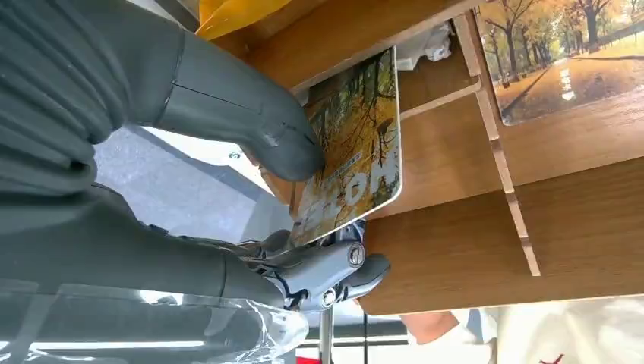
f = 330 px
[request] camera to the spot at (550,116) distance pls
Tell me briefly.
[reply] Around 0.161 metres.
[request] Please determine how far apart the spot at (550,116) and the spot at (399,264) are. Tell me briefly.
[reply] About 0.116 metres apart.
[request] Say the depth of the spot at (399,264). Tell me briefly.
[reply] Close to 0.209 metres.
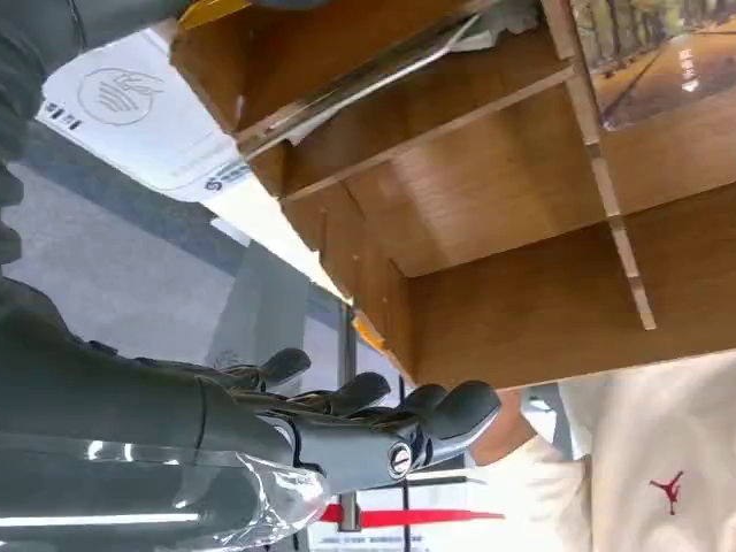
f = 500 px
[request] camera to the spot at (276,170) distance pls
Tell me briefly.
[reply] Around 0.179 metres.
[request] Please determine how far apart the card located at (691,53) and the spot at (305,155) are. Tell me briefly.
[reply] About 0.133 metres apart.
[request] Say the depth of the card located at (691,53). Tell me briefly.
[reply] Close to 0.165 metres.
